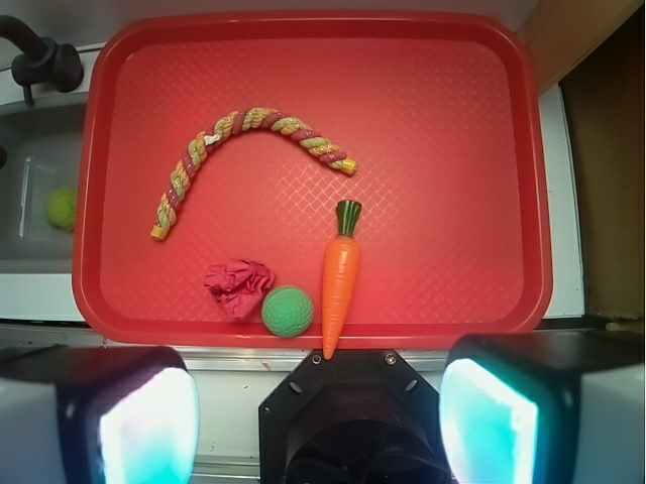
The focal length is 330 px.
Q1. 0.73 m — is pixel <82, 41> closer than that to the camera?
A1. yes

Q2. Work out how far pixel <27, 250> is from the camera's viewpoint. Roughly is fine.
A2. roughly 0.30 m

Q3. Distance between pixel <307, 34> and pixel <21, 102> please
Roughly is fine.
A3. roughly 0.31 m

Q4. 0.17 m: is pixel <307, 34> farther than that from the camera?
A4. yes

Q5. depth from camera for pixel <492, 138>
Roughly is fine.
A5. roughly 0.30 m

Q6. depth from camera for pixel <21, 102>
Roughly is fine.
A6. roughly 0.32 m

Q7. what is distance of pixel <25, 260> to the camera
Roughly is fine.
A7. roughly 0.30 m

